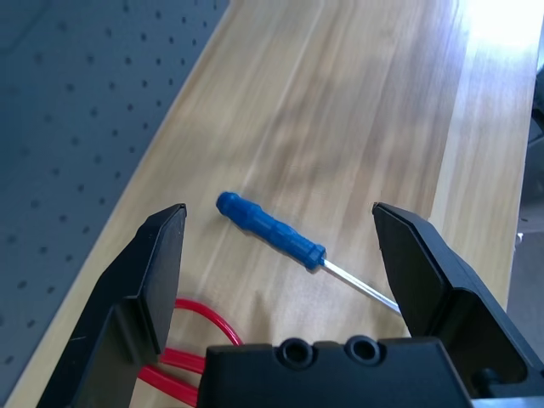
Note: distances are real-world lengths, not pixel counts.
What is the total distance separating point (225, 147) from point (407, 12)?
0.218 metres

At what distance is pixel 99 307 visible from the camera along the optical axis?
76 millimetres

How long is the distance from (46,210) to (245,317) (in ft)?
0.478

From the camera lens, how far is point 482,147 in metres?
0.253

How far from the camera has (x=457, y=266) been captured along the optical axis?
86mm

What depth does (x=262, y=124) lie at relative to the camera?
286mm

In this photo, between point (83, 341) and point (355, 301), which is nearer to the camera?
point (83, 341)

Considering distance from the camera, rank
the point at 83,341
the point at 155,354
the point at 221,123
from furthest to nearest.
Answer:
the point at 221,123 → the point at 155,354 → the point at 83,341

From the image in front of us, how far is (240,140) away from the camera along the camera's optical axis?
28.2cm

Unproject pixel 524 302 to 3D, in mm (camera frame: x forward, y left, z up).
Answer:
(730, -555, -211)

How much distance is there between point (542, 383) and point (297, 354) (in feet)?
0.149

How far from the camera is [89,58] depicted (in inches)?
8.32

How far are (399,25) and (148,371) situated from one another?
355 mm

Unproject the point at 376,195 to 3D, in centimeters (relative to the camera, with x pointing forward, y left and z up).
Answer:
(24.8, -7.8, 0.8)

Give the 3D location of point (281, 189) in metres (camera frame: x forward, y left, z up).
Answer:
(0.260, -0.008, 0.013)

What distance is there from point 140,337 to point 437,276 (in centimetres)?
7.8

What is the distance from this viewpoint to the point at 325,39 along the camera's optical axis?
0.317 meters

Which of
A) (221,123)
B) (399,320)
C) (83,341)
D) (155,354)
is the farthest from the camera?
(221,123)

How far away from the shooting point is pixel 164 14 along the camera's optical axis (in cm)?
26.5

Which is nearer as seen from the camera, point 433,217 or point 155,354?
point 155,354

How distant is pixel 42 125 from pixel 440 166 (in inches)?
10.54

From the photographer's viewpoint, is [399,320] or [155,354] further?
[399,320]

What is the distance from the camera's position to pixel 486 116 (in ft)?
0.864
